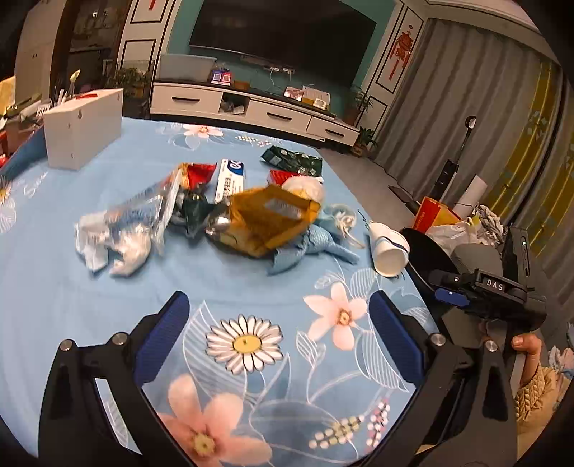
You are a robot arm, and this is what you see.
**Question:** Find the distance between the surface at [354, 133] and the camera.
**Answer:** The camera sees the surface at [354, 133] at a depth of 209 cm.

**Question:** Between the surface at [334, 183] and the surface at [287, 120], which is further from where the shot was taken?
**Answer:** From the camera's viewpoint, the farther of the surface at [287, 120] and the surface at [334, 183] is the surface at [287, 120].

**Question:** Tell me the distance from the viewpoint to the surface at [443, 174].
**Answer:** The image puts the surface at [443, 174] at a depth of 147 cm.

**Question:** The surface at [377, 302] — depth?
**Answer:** Measured from the camera, the surface at [377, 302] is 10 cm away.

